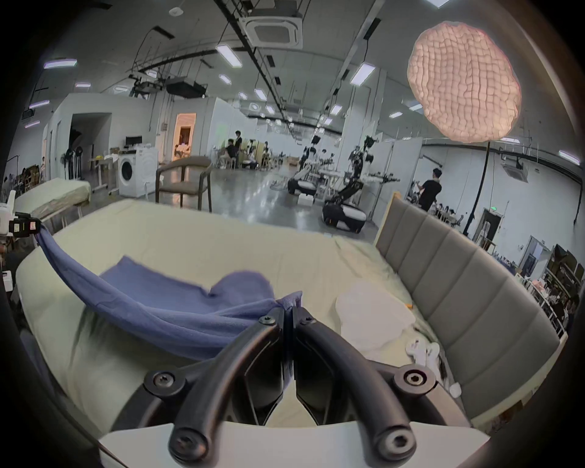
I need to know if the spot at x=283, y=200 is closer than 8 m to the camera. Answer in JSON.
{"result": true}
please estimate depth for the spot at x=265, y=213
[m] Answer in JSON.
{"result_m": 2.65}
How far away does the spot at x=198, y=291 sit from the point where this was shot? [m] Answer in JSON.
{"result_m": 0.47}
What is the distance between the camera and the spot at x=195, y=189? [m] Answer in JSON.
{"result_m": 1.53}
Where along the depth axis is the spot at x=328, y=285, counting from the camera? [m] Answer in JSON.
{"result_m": 0.64}
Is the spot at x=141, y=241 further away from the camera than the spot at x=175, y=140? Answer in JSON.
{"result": false}
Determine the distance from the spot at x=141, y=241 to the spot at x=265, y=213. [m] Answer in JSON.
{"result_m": 2.10}
